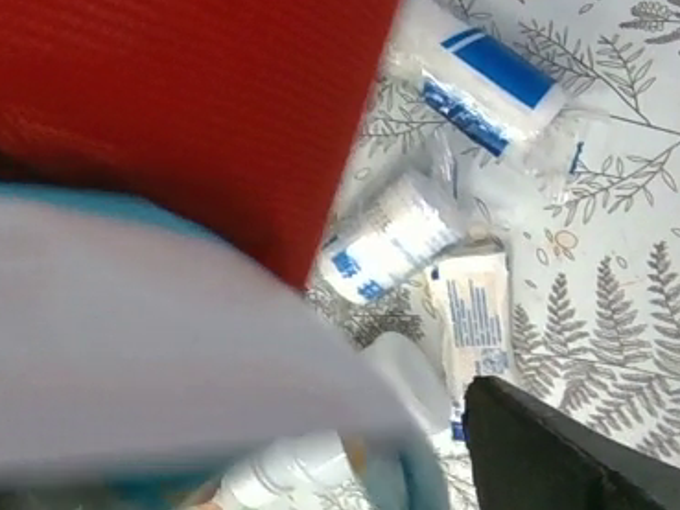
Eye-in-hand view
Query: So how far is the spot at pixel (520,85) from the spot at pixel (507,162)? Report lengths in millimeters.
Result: 40 mm
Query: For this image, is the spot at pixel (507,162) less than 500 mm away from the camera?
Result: Yep
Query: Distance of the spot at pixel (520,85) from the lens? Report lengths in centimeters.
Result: 29.1 cm
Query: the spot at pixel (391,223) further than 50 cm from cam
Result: Nope
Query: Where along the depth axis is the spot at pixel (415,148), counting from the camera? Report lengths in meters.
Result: 0.333 m
